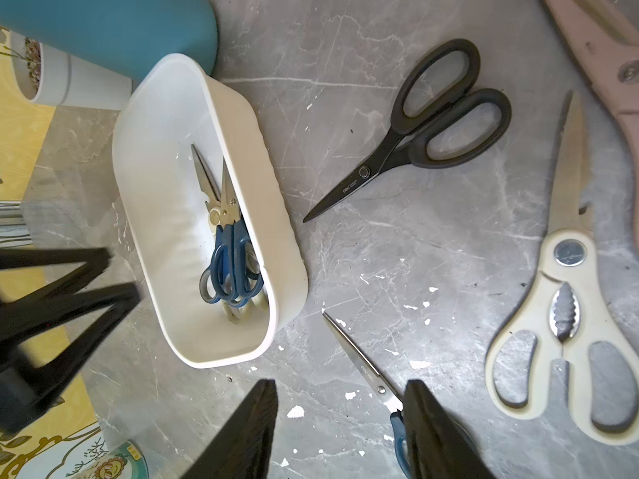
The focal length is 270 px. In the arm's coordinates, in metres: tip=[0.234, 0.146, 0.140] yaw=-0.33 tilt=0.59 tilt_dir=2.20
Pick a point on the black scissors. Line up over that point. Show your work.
Black scissors: at (455, 102)
Where the gripper would land: (417, 286)
Offset right in the picture: about 0.020 m
Offset up in the picture: about 0.125 m
Picture right, in the arm's axes = (cos(yaw), sin(yaw)) = (cos(-0.33), sin(-0.33)) = (0.946, -0.324)
Picture up, in the arm's axes = (-sin(yaw), cos(yaw)) = (0.324, 0.946)
Move = offset right * picture right + offset up * picture up = 0.020 * (0.946, -0.324) + 0.125 * (0.324, 0.946) = (0.059, 0.112) m
New position = tip + move = (0.234, 0.146) + (0.059, 0.112) = (0.293, 0.258) m
Distance to move = sqrt(0.059^2 + 0.112^2) = 0.127 m
Lined up already (within 0.02 m)? 0.127 >= 0.02, so no
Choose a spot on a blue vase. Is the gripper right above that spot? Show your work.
Blue vase: at (120, 34)
Where the gripper would land: (417, 286)
Offset right in the picture: about -0.215 m
Offset up in the picture: about 0.183 m
Picture right, in the arm's axes = (cos(yaw), sin(yaw)) = (cos(-0.33), sin(-0.33)) = (0.946, -0.324)
Picture up, in the arm's axes = (-sin(yaw), cos(yaw)) = (0.324, 0.946)
Move = offset right * picture right + offset up * picture up = -0.215 * (0.946, -0.324) + 0.183 * (0.324, 0.946) = (-0.144, 0.243) m
New position = tip + move = (0.234, 0.146) + (-0.144, 0.243) = (0.090, 0.389) m
Distance to move = sqrt((-0.144)^2 + 0.243^2) = 0.282 m
Lined up (within 0.02 m)? 0.282 >= 0.02, so no
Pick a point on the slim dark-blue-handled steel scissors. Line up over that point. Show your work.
Slim dark-blue-handled steel scissors: at (229, 275)
Where the gripper would land: (417, 286)
Offset right in the picture: about -0.175 m
Offset up in the picture: about -0.006 m, after correcting for the viewing angle (in raw pixels, the point is above the landing spot)
Picture right, in the arm's axes = (cos(yaw), sin(yaw)) = (cos(-0.33), sin(-0.33)) = (0.946, -0.324)
Picture up, in the arm's axes = (-sin(yaw), cos(yaw)) = (0.324, 0.946)
Move = offset right * picture right + offset up * picture up = -0.175 * (0.946, -0.324) + (-0.006) * (0.324, 0.946) = (-0.167, 0.051) m
New position = tip + move = (0.234, 0.146) + (-0.167, 0.051) = (0.067, 0.197) m
Distance to move = sqrt((-0.167)^2 + 0.051^2) = 0.175 m
Lined up already (within 0.02 m)? 0.175 >= 0.02, so no
